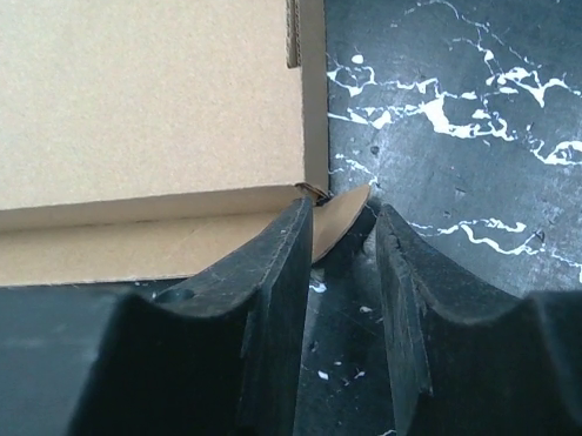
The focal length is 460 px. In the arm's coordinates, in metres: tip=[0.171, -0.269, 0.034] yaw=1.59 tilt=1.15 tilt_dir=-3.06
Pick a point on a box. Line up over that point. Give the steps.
Box: pixel (153, 84)
Where the gripper would land: (346, 219)
Offset right in the image ≈ -0.067 m
Offset up in the image ≈ 0.046 m
Image right, in the arm's axes = (cos(yaw), sin(yaw)) = (cos(1.59), sin(1.59)) = (-0.019, 1.000)
Image up, in the arm's axes = (-sin(yaw), cos(yaw)) = (-1.000, -0.019)
Move = offset right × image right + offset up × image up = -0.067 × (-0.019, 1.000) + 0.046 × (-1.000, -0.019) = (-0.045, -0.068) m
Goal = tip + move = (0.171, -0.269) + (-0.045, -0.068) = (0.126, -0.337) m
Distance to move = √((-0.045)² + (-0.068)²) = 0.082 m
Lined up before moving (within 0.02 m)? 0.082 ≥ 0.02, so no
